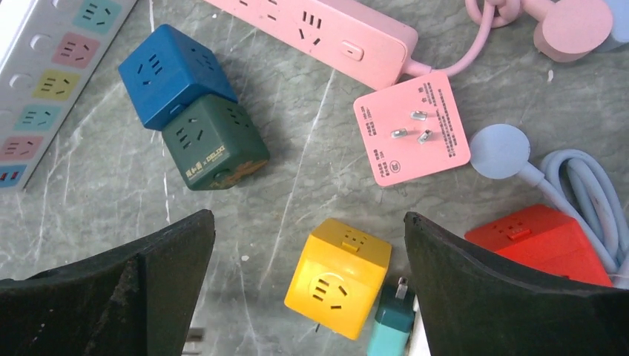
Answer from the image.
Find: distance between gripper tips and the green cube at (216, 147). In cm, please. Around 11.8 centimeters.
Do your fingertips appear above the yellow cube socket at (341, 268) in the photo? Yes.
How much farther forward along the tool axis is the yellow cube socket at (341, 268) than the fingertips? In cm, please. Around 1.2 centimeters.
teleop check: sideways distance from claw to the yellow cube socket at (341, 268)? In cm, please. Right 2.0 centimeters.
